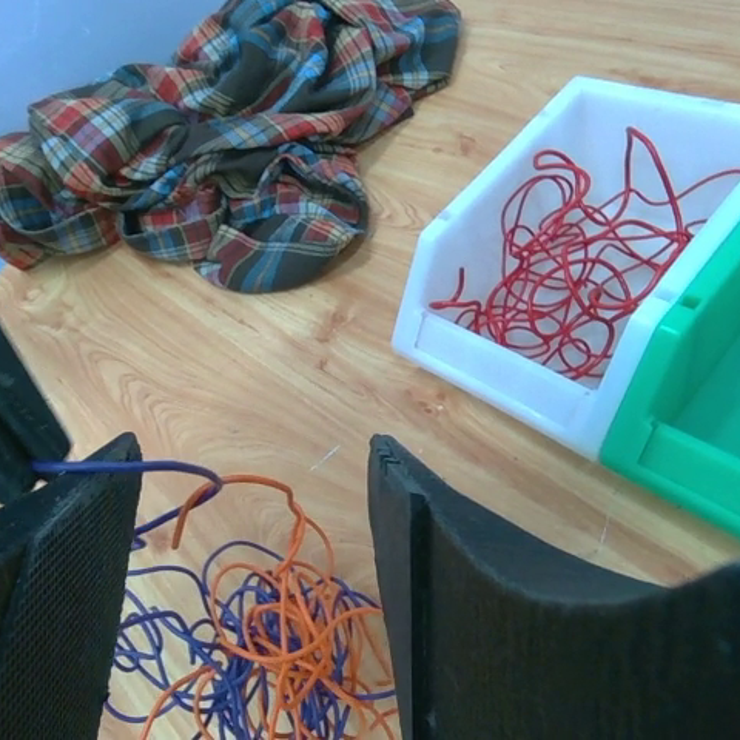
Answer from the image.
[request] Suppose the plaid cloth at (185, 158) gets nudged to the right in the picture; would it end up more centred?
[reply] yes
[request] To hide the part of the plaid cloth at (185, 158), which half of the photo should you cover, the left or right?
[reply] left
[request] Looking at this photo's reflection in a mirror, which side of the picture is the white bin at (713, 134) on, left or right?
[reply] left
